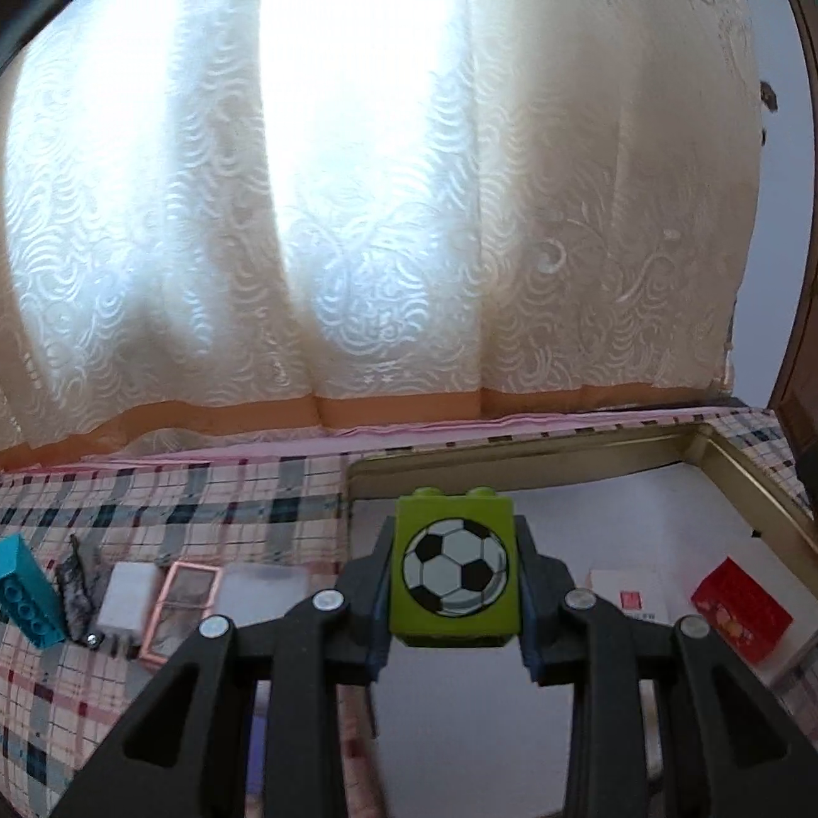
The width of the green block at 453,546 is 3.1 centimeters.
